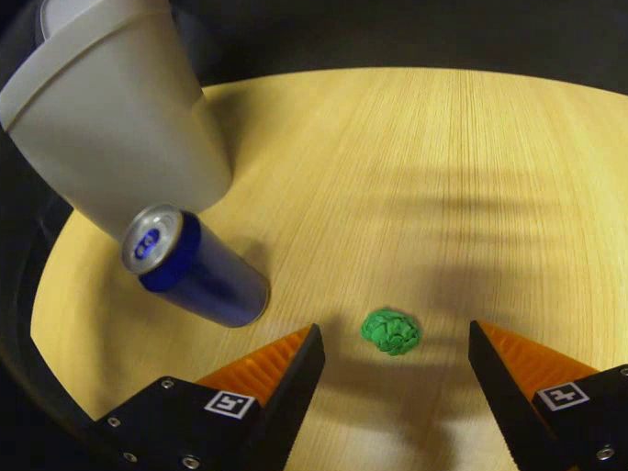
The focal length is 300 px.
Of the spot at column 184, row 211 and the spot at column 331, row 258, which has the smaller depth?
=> the spot at column 184, row 211
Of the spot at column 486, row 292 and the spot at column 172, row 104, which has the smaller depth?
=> the spot at column 486, row 292
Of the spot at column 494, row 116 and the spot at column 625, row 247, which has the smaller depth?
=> the spot at column 625, row 247
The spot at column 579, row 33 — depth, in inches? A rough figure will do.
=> 6 in
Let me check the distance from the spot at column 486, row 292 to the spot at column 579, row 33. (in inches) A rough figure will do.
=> 16 in
